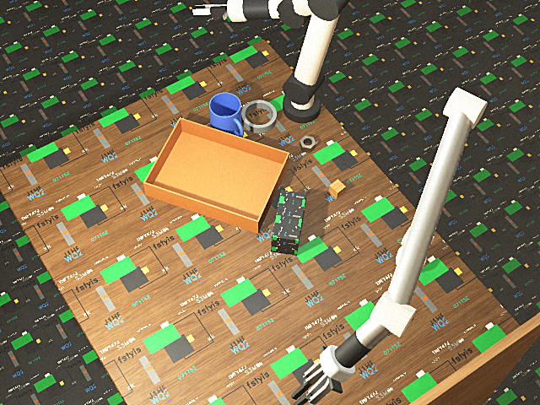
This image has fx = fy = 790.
point 231,107 distance to camera (cm): 212
point 278,157 depth value (cm): 206
depth reading for the bin located at 217,175 (cm): 205
the box located at 288,223 range from camera (cm): 190
the mug located at 226,109 camera distance (cm): 214
distance camera to point 335,103 (cm): 306
direct distance the box located at 288,223–the bin located at 217,175 (cm): 27
distant one of point 328,368, point 224,148: point 224,148
